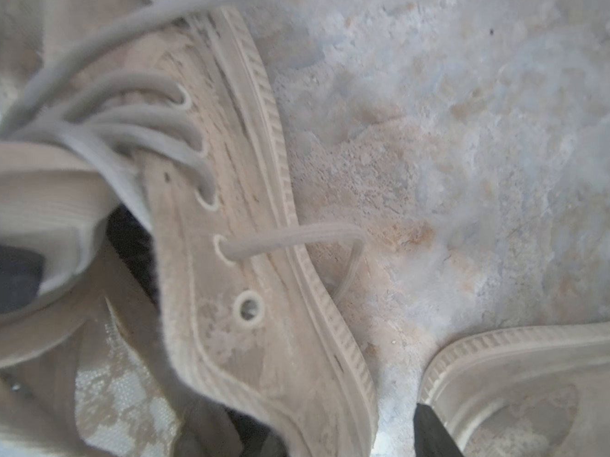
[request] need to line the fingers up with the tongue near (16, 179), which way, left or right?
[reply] left
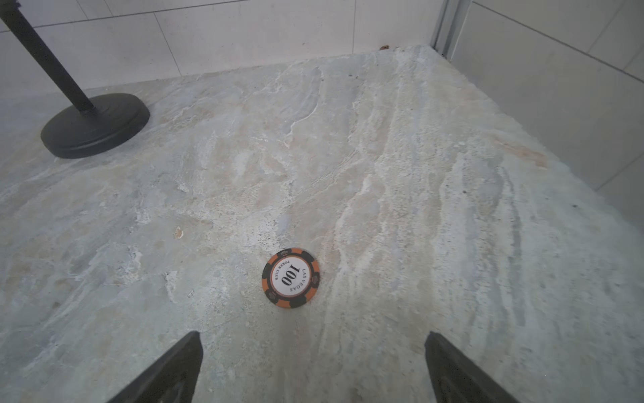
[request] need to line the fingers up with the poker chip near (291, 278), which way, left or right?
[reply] left
